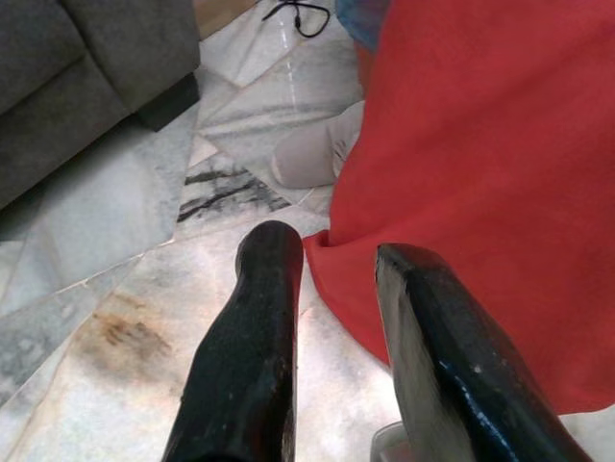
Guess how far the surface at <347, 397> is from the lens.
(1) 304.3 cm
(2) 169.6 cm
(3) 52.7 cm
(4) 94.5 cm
3

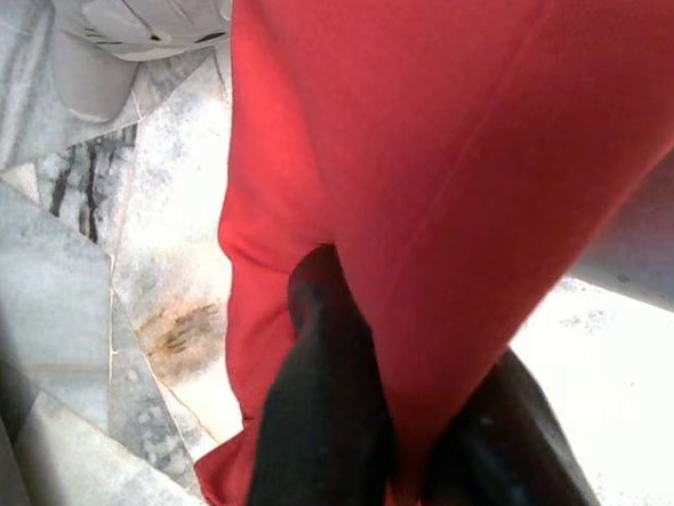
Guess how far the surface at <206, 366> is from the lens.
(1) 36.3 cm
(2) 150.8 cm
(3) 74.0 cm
3

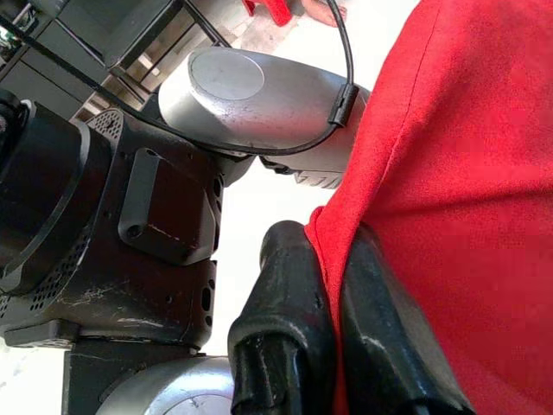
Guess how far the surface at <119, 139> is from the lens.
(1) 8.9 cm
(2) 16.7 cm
2

